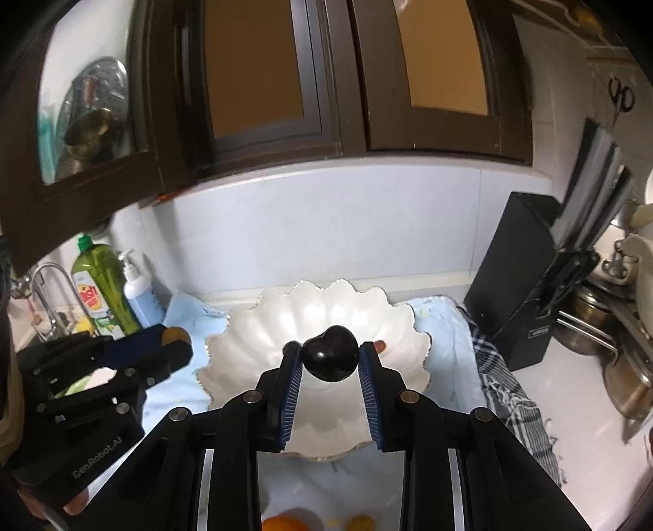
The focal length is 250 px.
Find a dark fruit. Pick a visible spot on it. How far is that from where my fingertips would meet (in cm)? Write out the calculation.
Where the fingertips would meet: at (332, 350), depth ~ 12.9 cm
Dark fruit: at (329, 356), depth ~ 11.2 cm
Ahead = object depth - fingertip depth = 11.2 - 12.9 = -1.7 cm
Right of the fingertips ~ -0.1 cm
Down from the fingertips ~ -0.2 cm
Distance = sqrt(ahead**2 + right**2 + down**2) = sqrt((-1.7)**2 + (-0.1)**2 + (-0.2)**2) = 1.7 cm
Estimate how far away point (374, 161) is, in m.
0.342
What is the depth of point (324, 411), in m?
0.267
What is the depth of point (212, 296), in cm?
43.8
